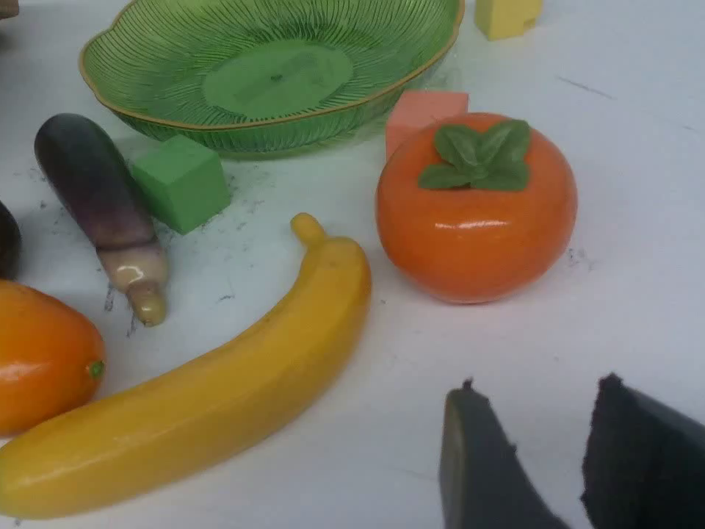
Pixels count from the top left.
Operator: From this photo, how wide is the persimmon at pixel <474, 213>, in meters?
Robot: 0.079 m or so.
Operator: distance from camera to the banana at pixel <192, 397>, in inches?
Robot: I'd say 9.1 in.
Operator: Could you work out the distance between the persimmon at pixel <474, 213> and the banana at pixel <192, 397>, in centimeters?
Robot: The distance is about 12.6 cm.
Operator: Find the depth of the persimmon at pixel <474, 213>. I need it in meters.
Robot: 0.255 m.
